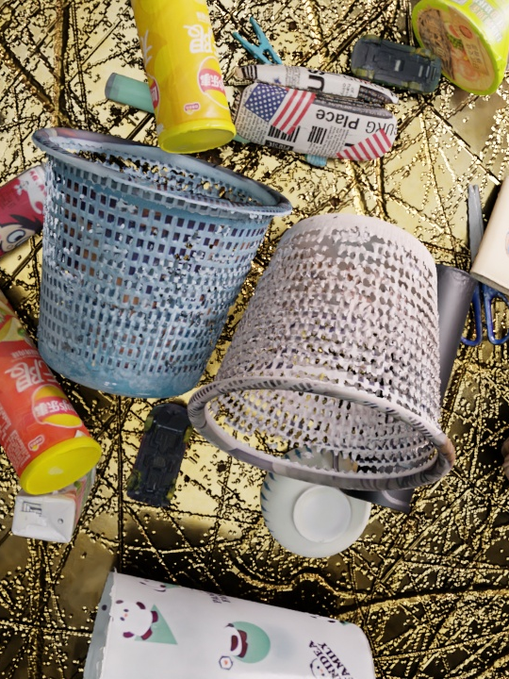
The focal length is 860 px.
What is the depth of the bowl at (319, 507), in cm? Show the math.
Opposite edges: (289, 452), (360, 536)
Real size across the view ~ 11.3 cm
Apparent size = sqrt((360 - 289)**2 + (536 - 452)**2) = 110 px
Depth = focal length * real size / apparent size = 860 * 11.3 / 110 = 88.3 cm
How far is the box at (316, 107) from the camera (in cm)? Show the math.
Opposite edges: (239, 100), (397, 124)
Real size across the view ~ 15.5 cm
Apparent size = sqrt((397 - 239)**2 + (124 - 100)**2) = 160 px
Depth = focal length * real size / apparent size = 860 * 15.5 / 160 = 83.3 cm
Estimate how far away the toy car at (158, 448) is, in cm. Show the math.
Opposite edges: (176, 401), (145, 504)
Real size across the view ~ 10.9 cm
Apparent size = sqrt((176 - 145)**2 + (504 - 401)**2) = 108 px
Depth = focal length * real size / apparent size = 860 * 10.9 / 108 = 86.8 cm
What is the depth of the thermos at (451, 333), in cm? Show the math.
Opposite edges: (468, 276), (375, 504)
Real size across the view ~ 24.5 cm
Apparent size = sqrt((468 - 375)**2 + (504 - 276)**2) = 246 px
Depth = focal length * real size / apparent size = 860 * 24.5 / 246 = 85.7 cm
